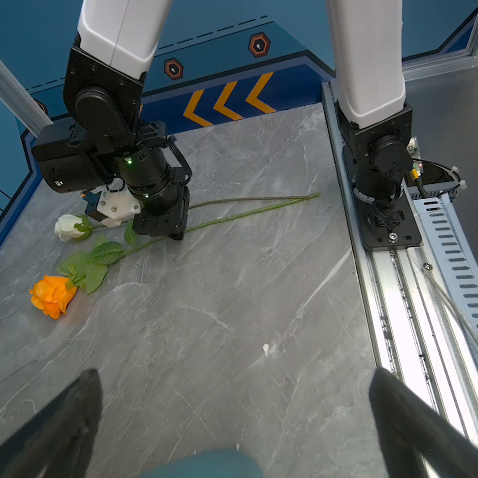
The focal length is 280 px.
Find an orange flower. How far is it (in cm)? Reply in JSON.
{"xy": [51, 295], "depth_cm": 44.1}
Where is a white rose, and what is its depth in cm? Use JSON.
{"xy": [68, 227], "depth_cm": 51.3}
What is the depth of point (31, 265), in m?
0.54
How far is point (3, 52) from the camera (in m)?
0.62
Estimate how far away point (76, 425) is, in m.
0.08
